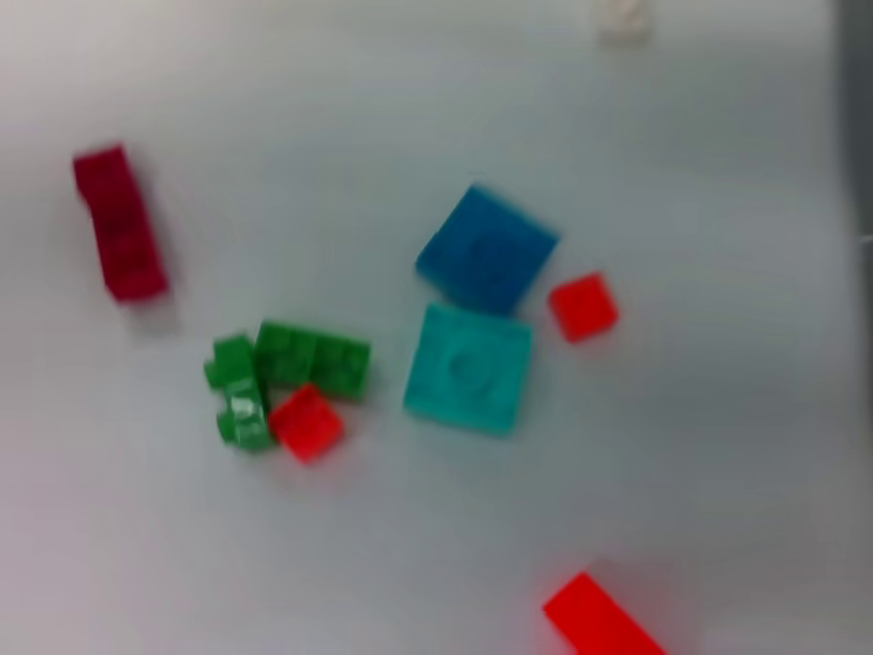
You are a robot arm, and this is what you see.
With pixel x growing to the right, is the x of the dark red block at [134, 279] minus the x of the blue block at [486, 253] positive or negative?
a. positive b. negative
b
Suppose the dark red block at [134, 279] gets packed so it sits right over the blue block at [486, 253]. In the photo, does the dark red block at [134, 279] move left or right?
a. left b. right
b
